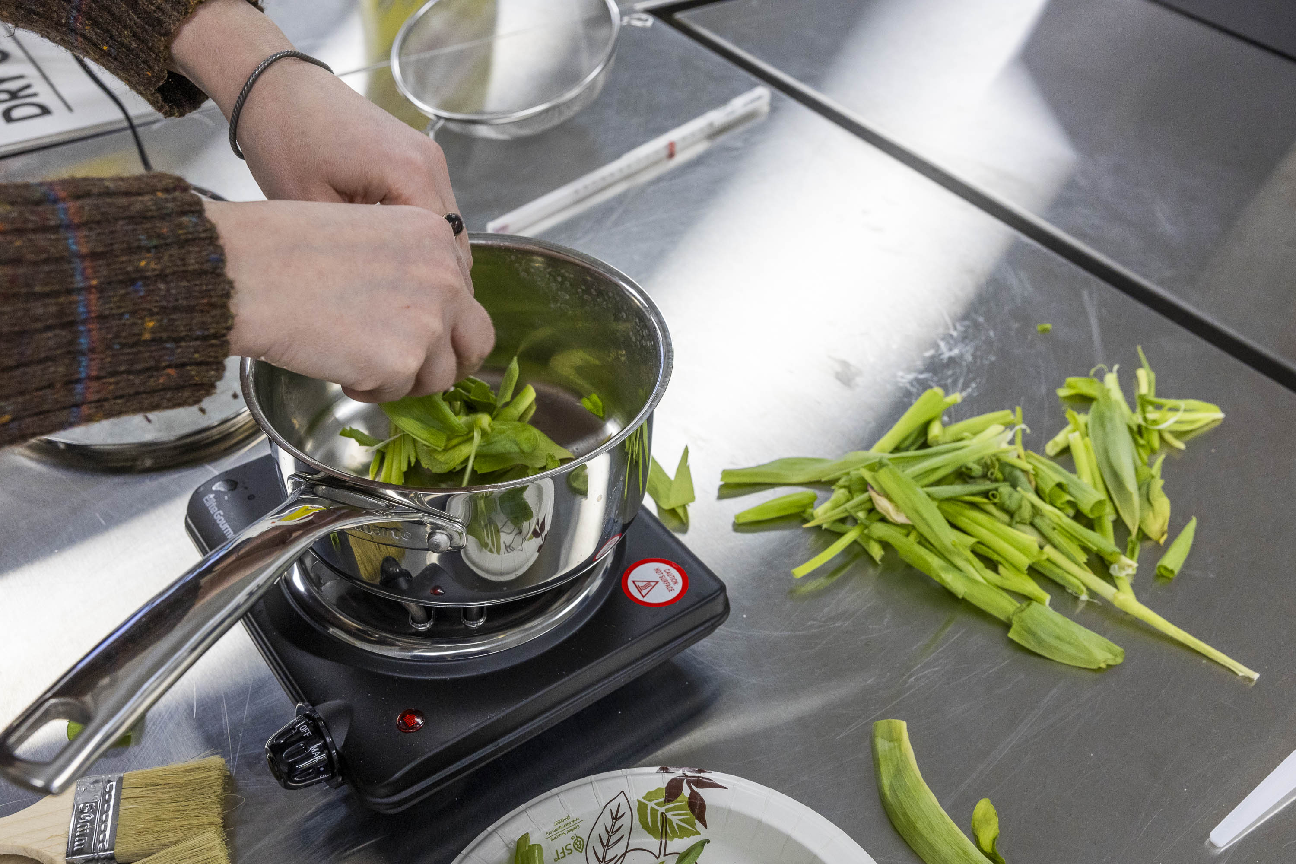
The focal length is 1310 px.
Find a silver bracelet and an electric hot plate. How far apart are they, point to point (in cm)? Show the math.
Silver bracelet: at (253, 81), depth ≈ 59.9 cm
Electric hot plate: at (450, 658), depth ≈ 56.9 cm
Offset in the image plane ≈ 27.5 cm
Depth offset = 59.9 − 56.9 = 3.0 cm
Distance = √(offset in the image plane² + depth offset²) = √(27.5² + 3.0²) = 27.7 cm
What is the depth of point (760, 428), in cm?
74.4
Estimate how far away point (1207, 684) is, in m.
0.631
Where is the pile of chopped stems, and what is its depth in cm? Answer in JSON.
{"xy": [1008, 509], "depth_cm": 68.1}
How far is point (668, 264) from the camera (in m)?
0.853
